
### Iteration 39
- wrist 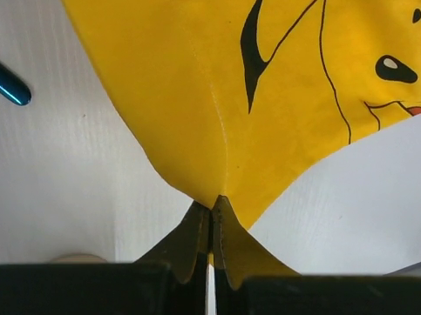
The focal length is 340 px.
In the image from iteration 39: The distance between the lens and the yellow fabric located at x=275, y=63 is twenty-one centimetres.

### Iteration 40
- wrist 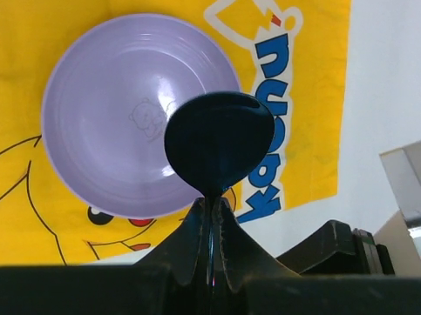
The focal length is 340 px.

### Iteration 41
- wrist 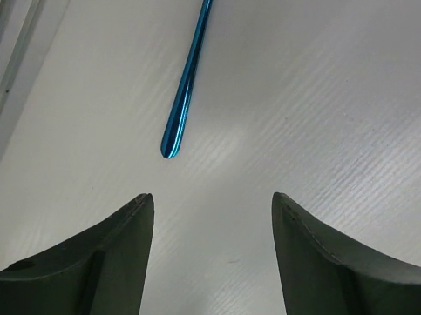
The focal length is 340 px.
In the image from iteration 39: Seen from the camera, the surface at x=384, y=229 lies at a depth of thirty-seven centimetres.
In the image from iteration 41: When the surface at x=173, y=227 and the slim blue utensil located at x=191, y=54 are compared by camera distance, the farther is the surface at x=173, y=227.
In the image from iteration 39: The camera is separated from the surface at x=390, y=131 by twenty-nine centimetres.
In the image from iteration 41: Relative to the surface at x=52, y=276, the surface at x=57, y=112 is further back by sixteen centimetres.
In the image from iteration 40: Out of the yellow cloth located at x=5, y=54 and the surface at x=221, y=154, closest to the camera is the surface at x=221, y=154.
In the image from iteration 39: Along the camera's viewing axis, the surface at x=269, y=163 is twenty-four centimetres out.
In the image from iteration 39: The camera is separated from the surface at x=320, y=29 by twenty-one centimetres.
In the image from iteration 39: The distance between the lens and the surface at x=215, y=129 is twenty centimetres.
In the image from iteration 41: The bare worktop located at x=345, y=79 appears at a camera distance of eighteen centimetres.
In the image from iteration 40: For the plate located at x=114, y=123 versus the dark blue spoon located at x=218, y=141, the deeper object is the plate.
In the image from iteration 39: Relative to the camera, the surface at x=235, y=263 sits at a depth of eight centimetres.
